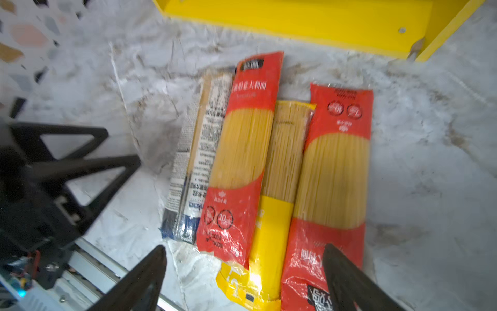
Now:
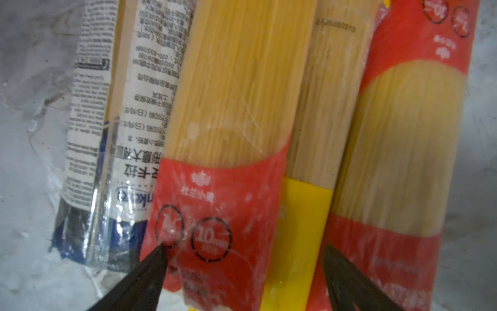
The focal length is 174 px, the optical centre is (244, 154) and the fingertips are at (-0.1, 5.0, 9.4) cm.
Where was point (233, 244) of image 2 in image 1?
[234, 221]
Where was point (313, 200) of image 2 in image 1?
[279, 207]
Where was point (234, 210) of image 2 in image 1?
[235, 206]
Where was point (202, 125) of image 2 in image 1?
[223, 171]
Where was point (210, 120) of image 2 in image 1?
[227, 169]
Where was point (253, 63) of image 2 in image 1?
[244, 144]
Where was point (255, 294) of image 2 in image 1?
[243, 246]
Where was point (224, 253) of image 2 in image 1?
[229, 226]
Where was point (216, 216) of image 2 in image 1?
[227, 209]
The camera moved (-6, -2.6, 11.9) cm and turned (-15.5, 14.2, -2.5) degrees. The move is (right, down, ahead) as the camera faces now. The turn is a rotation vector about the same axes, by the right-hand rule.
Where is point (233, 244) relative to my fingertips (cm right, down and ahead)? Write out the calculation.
Same point in image 1: (234, 221)
Lens distortion: small
Without the rotation = (234, 221) rotated by (15.5, -14.2, 2.5) degrees = (189, 171)
Shift in y = 171 - 244 = -73 px
Pixels from centre = 171 - 154 = 17 px
Depth = (focal length × move down - pixels from centre × move ahead) / shift = (174 × (-2.6) - 17 × 11.9) / (-73) = (-452.4 - 202.3) / (-73) = -654.7 / (-73) = 9.0 cm
Right of the camera ≈ -0.6 cm
Down from the camera ≈ 4.3 cm
From the fingertips = (right, down, depth) - fingertips = (-0.6, 4.3, 9.0) - (-0.1, 5.0, 9.4) = (-0.5, -0.7, -0.4) cm
Between the fingers? yes
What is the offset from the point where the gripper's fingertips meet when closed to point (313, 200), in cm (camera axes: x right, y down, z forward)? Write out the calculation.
Same point in image 1: (279, 207)
Lens distortion: small
Without the rotation = (279, 207) rotated by (15.5, -14.2, 2.5) degrees = (233, 158)
Shift in x = 233 - 313 = -80 px
Pixels from centre = 233 - 244 = -11 px
Depth = (focal length × move right - pixels from centre × move ahead) / shift = (174 × (-6) - (-11) × 11.9) / (-80) = (-1044 - (-130.9)) / (-80) = -913.1 / (-80) = 11.4 cm
Right of the camera ≈ 4.5 cm
Down from the camera ≈ 2.8 cm
From the fingertips = (right, down, depth) - fingertips = (4.5, 2.8, 11.4) - (-0.1, 5.0, 9.4) = (4.6, -2.2, 2.0) cm
Between the fingers? no
